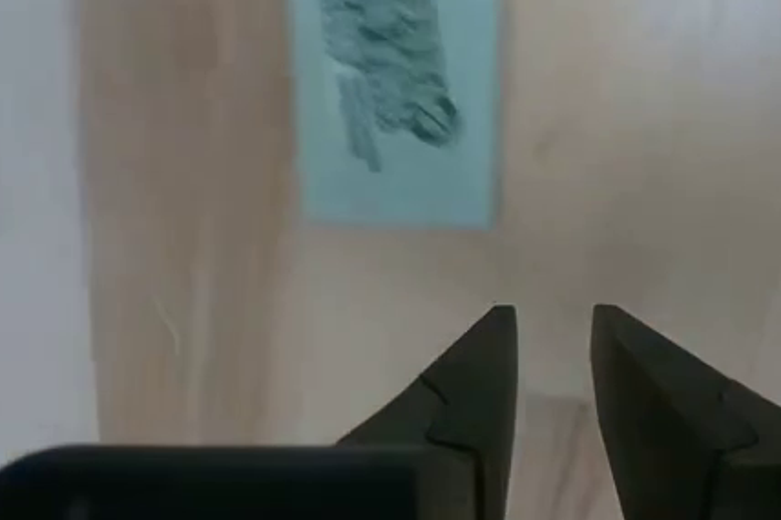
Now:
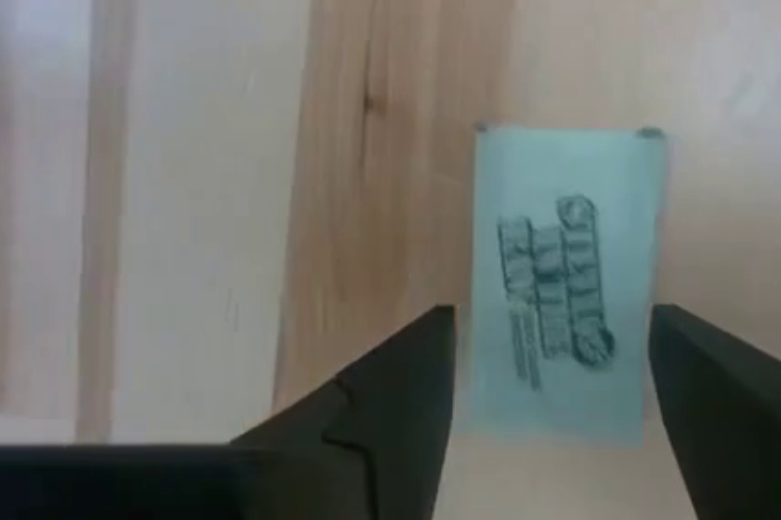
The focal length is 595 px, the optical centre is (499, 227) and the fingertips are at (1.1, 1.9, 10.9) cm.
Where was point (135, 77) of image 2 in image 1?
out of view
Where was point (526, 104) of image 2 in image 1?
out of view
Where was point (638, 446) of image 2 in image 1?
[486, 229]
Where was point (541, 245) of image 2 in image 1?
out of view
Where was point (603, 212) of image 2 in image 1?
out of view
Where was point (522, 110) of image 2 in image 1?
out of view
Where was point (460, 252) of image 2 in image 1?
[276, 5]
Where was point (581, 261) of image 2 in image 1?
[413, 15]
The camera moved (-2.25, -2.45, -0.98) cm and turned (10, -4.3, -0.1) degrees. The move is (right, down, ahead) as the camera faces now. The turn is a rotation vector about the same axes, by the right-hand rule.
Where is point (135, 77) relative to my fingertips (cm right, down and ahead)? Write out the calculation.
Match in image 1: out of view, so can't triangulate
Estimated depth ≈ 11.8 cm
Right of the camera = (x − centre x) × depth ÷ focal length = (135 − 499) × 11.8 ÷ 595 = -7.2 cm
Down from the camera = (y − centre y) × depth ÷ focal length = (77 − 227) × 11.8 ÷ 595 = -3.0 cm
Offset = (right, down, depth) − fingertips = (-7.2, -3.0, 11.8) − (1.1, 1.9, 10.9) = (-8.3, -4.9, 0.9) cm
If I closed now, would that point be between the fingertips? no
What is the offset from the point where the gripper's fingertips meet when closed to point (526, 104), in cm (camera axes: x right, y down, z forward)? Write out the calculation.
Match in image 1: out of view, so can't triangulate
Estimated depth ≈ 11.2 cm
Right of the camera = (x − centre x) × depth ÷ focal length = (526 − 499) × 11.2 ÷ 595 = 0.5 cm
Down from the camera = (y − centre y) × depth ÷ focal length = (104 − 227) × 11.2 ÷ 595 = -2.3 cm
Offset = (right, down, depth) − fingertips = (0.5, -2.3, 11.2) − (1.1, 1.9, 10.9) = (-0.6, -4.2, 0.3) cm
If I closed now, would that point be between the fingertips? no
